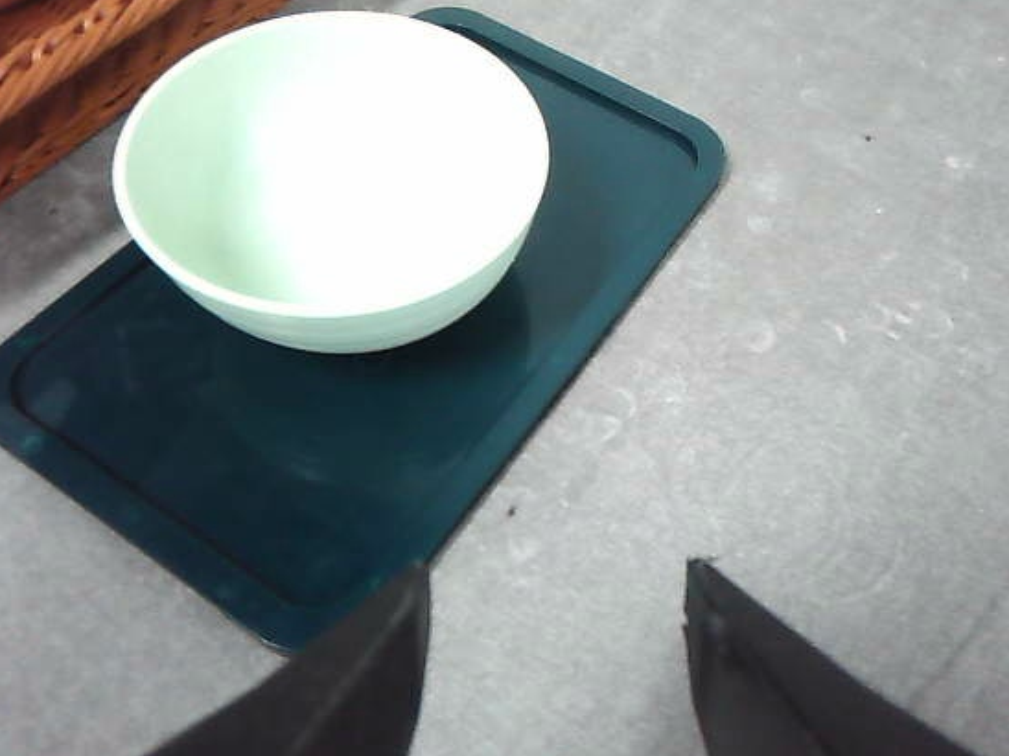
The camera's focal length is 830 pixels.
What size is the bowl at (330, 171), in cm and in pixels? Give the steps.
Physical span ≈ 12.9 cm
Opposite edges: (141, 101), (518, 248)
Span in the image = sqrt((518 - 141)^2 + (248 - 101)^2) = 405 px
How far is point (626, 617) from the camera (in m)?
0.258
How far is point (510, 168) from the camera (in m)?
0.282
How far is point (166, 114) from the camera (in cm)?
26.9
